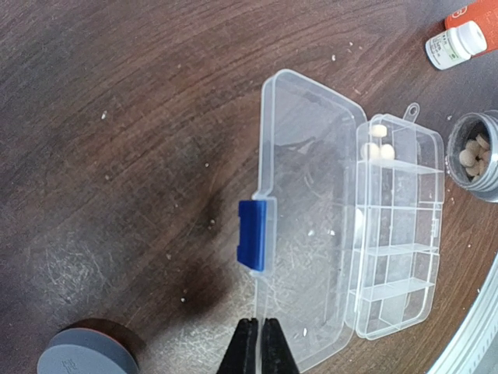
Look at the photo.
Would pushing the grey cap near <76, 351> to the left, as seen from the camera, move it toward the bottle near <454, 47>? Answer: No.
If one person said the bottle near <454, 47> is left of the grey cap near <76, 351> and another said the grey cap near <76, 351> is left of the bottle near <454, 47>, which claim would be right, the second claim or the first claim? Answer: The second claim.
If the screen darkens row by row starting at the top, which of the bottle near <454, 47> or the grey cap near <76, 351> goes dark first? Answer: The bottle.
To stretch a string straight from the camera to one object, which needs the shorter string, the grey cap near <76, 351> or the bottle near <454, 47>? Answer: The grey cap.
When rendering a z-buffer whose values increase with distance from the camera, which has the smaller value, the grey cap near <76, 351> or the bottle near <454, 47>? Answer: The grey cap.
